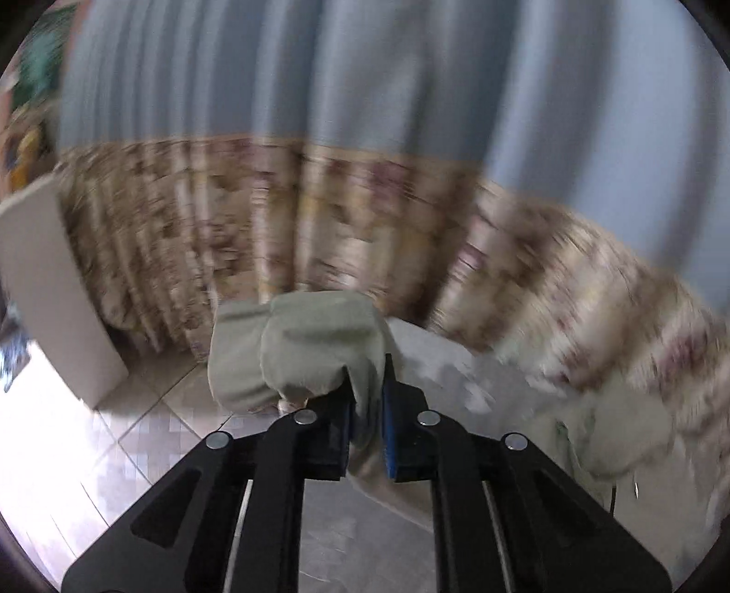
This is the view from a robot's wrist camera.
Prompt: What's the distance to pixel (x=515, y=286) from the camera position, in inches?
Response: That's 16.8in.

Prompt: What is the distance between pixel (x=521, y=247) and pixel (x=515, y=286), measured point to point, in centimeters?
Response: It comes to 8.3cm.

